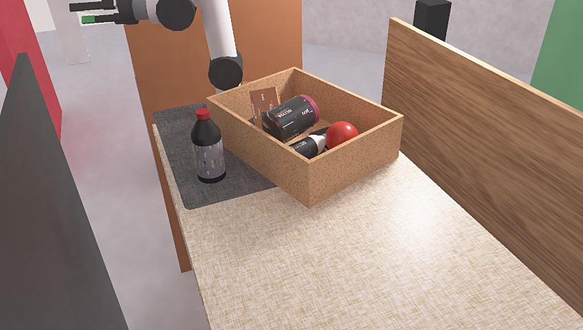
<question>Tell me if the bottle at [207, 148] is nearer to the camera than 0.5 m. (Y/N)</question>
<answer>N</answer>
<question>Which object has the greater depth, the jar at [291, 118] or point [432, 27]?</question>
<answer>point [432, 27]</answer>
<question>please estimate depth for point [223, 114]
[m]</question>
<answer>1.134</answer>
<question>For this photo, is point [298, 58] or point [309, 116] closer to the camera?</question>
<answer>point [309, 116]</answer>
<question>Report the depth value at point [15, 146]. [m]</question>
<answer>0.815</answer>
<question>Checking: how far is the jar at [291, 118] from the bottle at [207, 148]? [m]</question>
<answer>0.198</answer>
<question>Estimate the distance from the camera to point [225, 122]. [m]</question>
<answer>1.141</answer>
